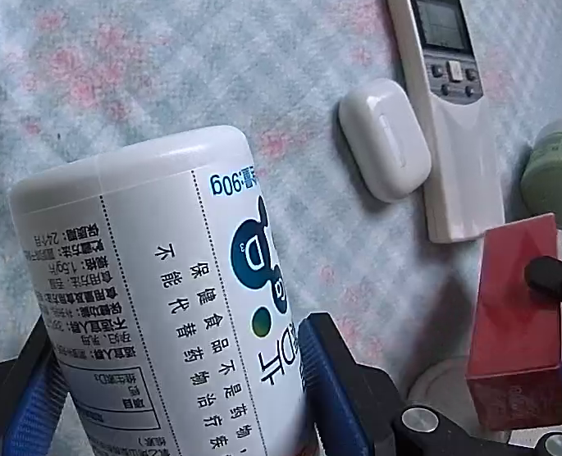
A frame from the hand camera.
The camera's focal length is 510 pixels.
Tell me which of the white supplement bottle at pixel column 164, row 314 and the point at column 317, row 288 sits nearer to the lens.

The white supplement bottle at pixel column 164, row 314

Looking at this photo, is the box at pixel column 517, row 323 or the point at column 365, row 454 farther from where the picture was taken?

The box at pixel column 517, row 323

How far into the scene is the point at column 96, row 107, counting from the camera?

Approx. 0.181 m

